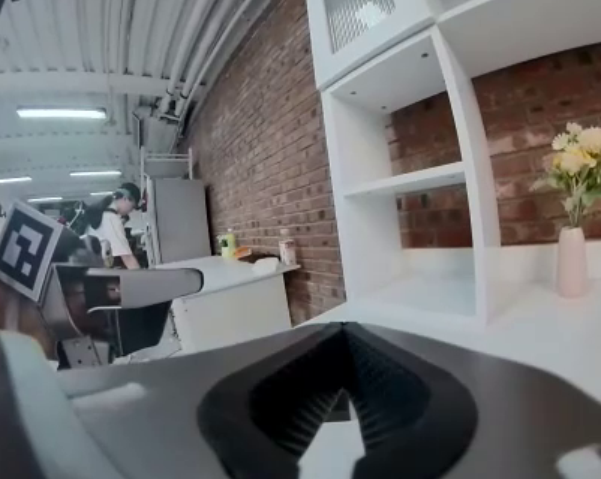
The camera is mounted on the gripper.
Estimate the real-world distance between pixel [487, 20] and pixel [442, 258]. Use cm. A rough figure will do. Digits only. 53
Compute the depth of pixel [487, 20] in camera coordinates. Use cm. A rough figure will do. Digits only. 18
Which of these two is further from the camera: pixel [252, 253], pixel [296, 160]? pixel [252, 253]
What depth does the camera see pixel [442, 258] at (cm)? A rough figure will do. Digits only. 51
